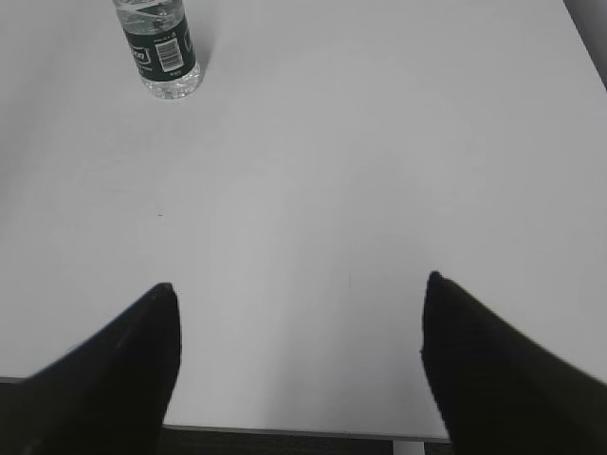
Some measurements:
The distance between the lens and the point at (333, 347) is 0.34 m.
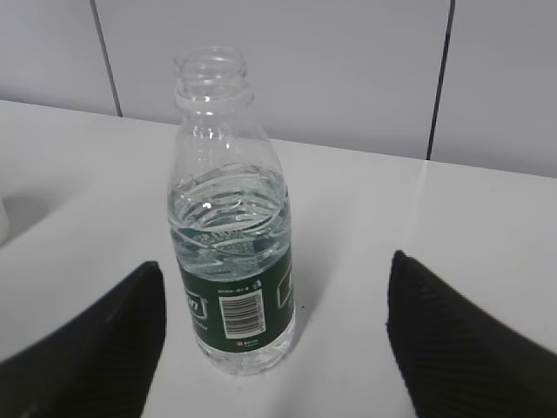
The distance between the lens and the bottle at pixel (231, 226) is 0.20 m.
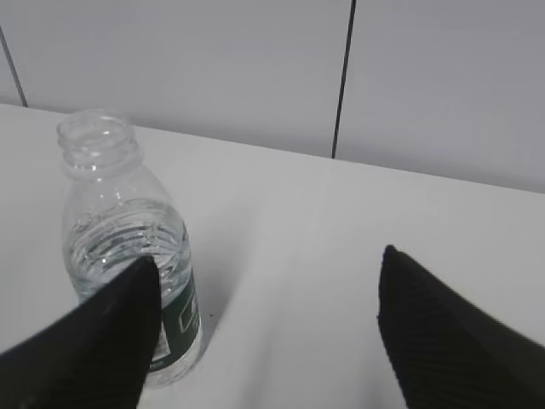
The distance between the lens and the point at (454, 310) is 0.09 m.
